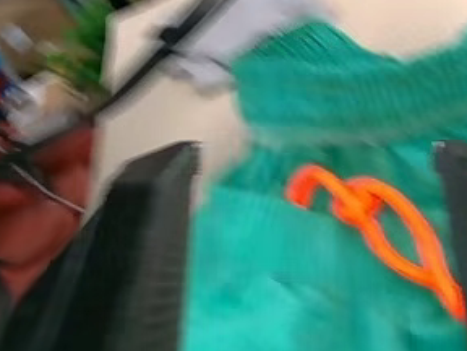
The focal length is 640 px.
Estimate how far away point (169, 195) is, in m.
0.081
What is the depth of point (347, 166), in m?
0.280
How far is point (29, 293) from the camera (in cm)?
6.6
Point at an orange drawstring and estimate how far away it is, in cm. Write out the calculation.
Location: (357, 199)
Endpoints: (374, 254), (411, 203)
Size in the image = √((411 − 374)² + (254 − 203)²) = 63 px
Real size ≈ 2.4 cm
Depth = focal length × real size ÷ size in the image = 640 × 2.4 ÷ 63 = 24.4 cm
